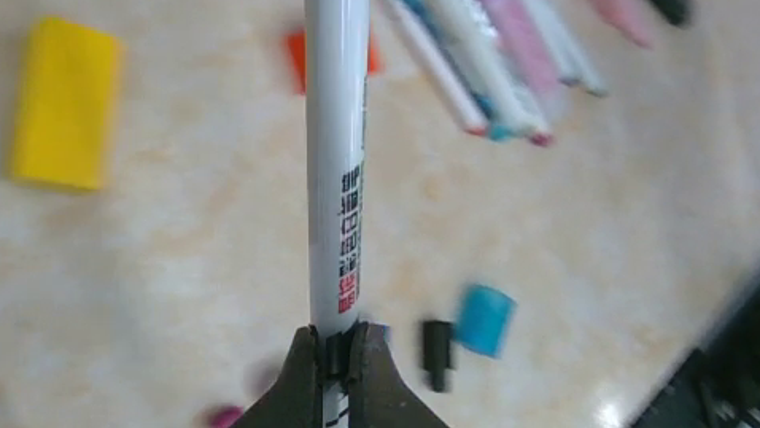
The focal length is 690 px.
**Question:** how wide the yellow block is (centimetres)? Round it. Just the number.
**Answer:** 3

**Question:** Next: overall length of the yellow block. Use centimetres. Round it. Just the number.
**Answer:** 5

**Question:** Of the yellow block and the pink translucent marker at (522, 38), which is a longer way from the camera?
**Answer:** pink translucent marker

